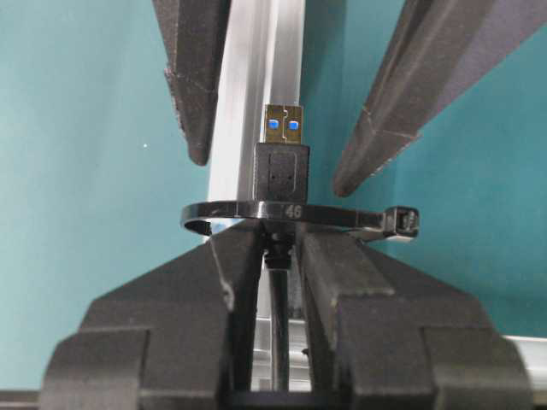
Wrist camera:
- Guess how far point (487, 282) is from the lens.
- I'd say 8.6 inches.
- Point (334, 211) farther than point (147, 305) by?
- 2.4 inches.
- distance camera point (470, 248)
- Roughly 8.7 inches from the viewpoint.
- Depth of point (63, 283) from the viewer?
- I'd say 8.2 inches.
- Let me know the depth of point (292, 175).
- Approximately 6.4 inches.
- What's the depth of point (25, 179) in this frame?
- It's 8.6 inches away.
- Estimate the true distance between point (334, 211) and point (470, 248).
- About 4.0 inches, straight-line.
